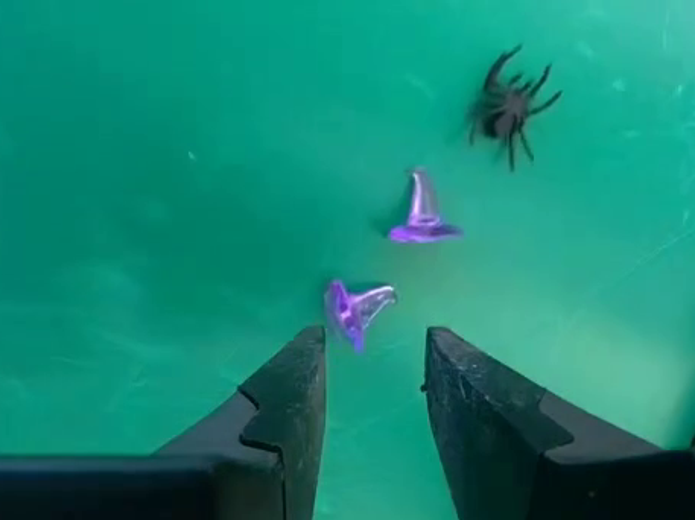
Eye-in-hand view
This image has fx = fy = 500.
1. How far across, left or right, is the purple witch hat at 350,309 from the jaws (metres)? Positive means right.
-0.007
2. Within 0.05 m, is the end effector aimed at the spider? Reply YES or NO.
NO
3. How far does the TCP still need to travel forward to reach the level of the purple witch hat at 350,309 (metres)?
0.047
